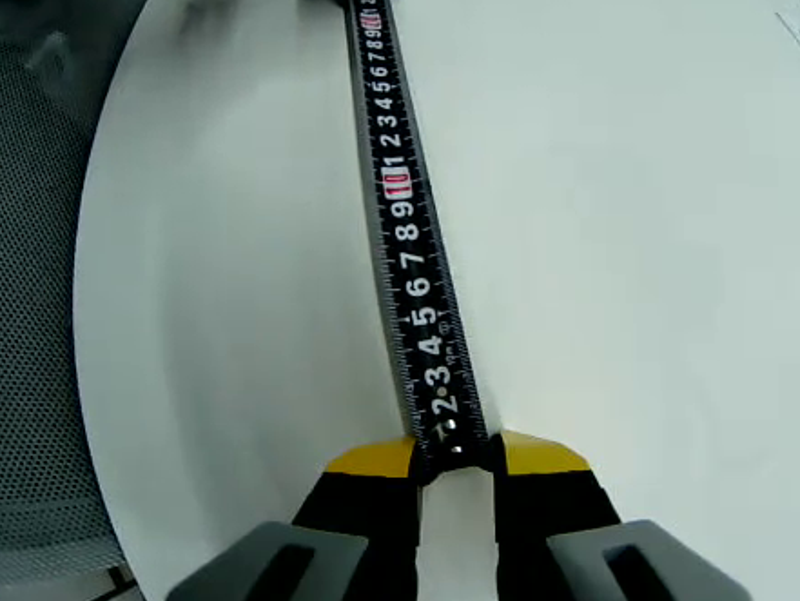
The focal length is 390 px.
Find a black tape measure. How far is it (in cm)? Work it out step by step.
Position in the image: (423, 322)
Endpoints: (373, 238), (437, 224)
Apparent span = sqrt((437 - 373)^2 + (238 - 224)^2) = 66 px
Actual span ≈ 2.3 cm
Distance from the camera = focal length * actual span / apparent span = 390 * 2.3 / 66 = 13.6 cm
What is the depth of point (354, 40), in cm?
16.3
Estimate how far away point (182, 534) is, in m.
0.110
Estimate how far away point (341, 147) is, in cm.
15.8
